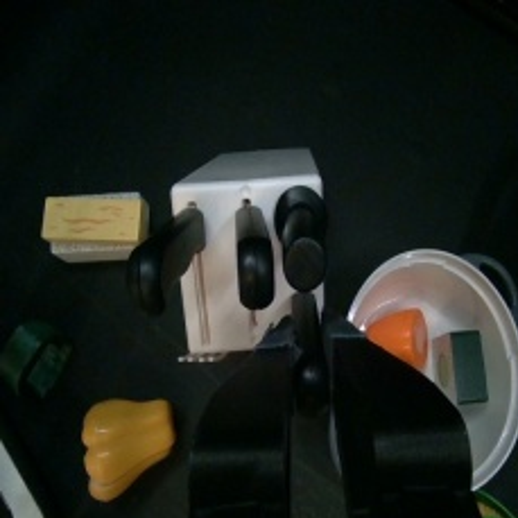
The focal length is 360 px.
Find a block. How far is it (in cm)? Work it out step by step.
Position in the image: (460, 363)
Opposite edges: (434, 370), (483, 365)
Span in the image = √((483 - 434)² + (370 - 365)²) = 49 px
Actual span ≈ 3.5 cm
Depth = focal length · actual span / span in the image = 360 · 3.5 / 49 = 25.7 cm
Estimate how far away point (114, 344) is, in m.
0.298
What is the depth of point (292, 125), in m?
0.325
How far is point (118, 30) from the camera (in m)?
0.357
